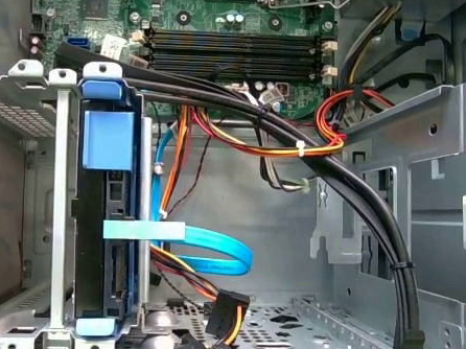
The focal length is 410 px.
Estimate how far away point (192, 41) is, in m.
0.324
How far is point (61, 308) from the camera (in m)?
0.184
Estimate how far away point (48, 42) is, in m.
0.323
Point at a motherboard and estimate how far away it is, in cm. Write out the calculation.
Pixel: (180, 8)
Opposite edges: (31, 32), (334, 32)
Apparent span = 334 - 31 = 303 px
True span ~ 24.1 cm
Depth = focal length * true span / apparent span = 410 * 24.1 / 303 = 32.6 cm
